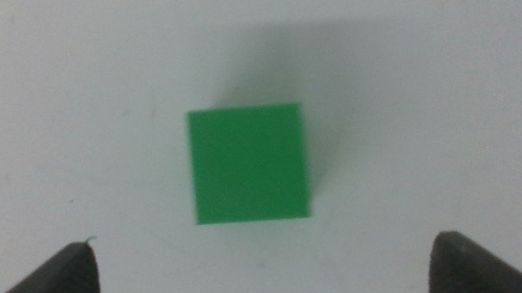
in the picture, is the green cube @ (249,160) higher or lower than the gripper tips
higher
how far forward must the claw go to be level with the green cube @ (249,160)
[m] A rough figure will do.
approximately 0.10 metres
